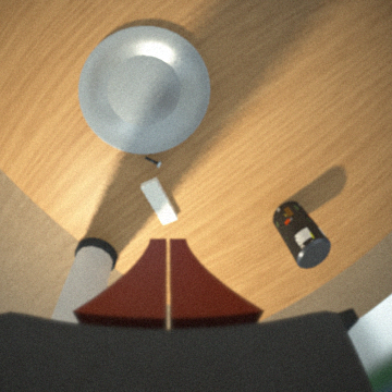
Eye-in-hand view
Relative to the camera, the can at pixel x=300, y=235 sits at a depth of 34.0 cm.
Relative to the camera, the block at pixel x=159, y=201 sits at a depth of 37.4 cm.
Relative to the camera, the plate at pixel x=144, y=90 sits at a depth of 29.7 cm.
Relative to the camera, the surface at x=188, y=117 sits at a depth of 31.6 cm.
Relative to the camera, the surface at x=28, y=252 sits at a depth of 156.8 cm.
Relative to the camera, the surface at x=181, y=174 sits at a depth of 37.2 cm.
